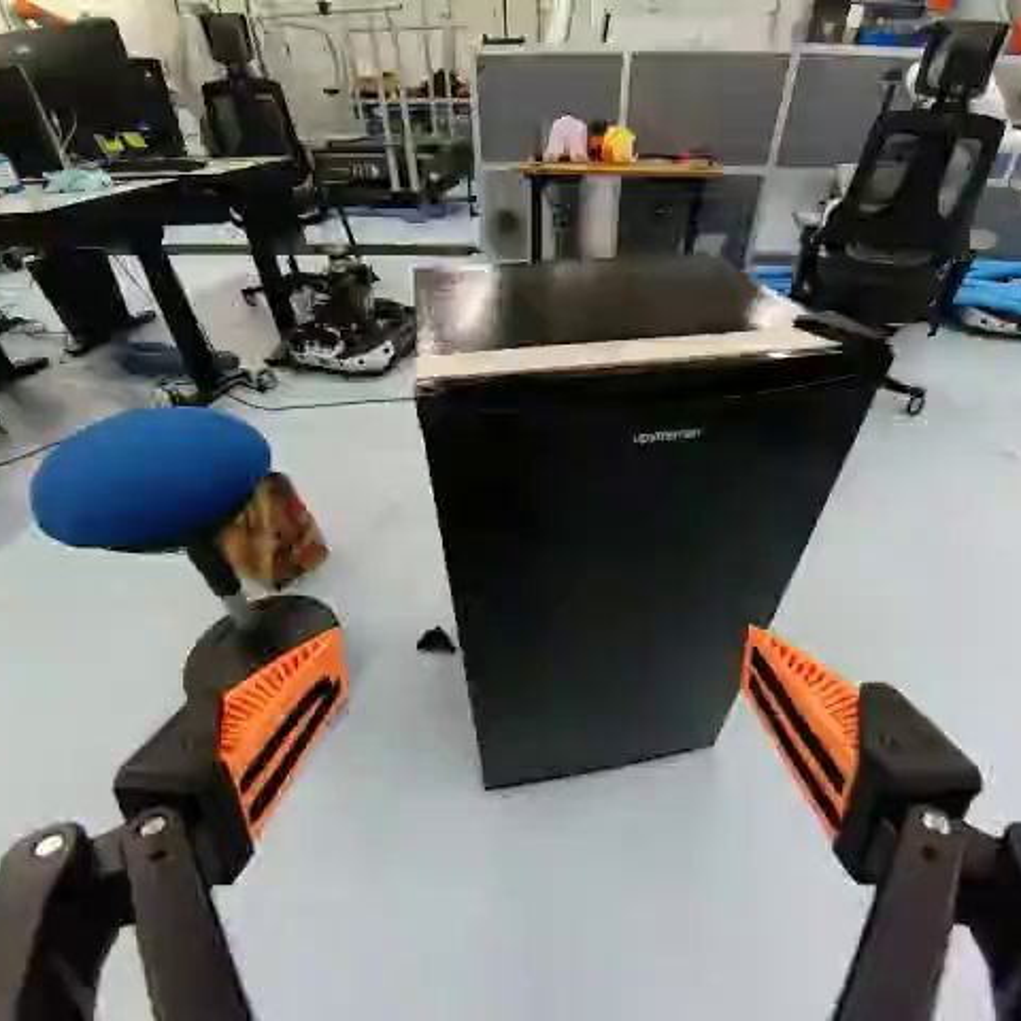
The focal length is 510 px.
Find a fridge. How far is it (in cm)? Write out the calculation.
Location: (615, 554)
Edge pixels: (441, 532), (843, 465)
Span in pixels = sqrt((843 - 441)**2 + (532 - 465)**2) = 408 px
Actual span ~ 45.1 cm
Distance = focal length * actual span / span in pixels = 510 * 45.1 / 408 = 56.4 cm
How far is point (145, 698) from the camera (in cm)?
109.3
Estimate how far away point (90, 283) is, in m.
2.611
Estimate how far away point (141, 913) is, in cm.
8.8
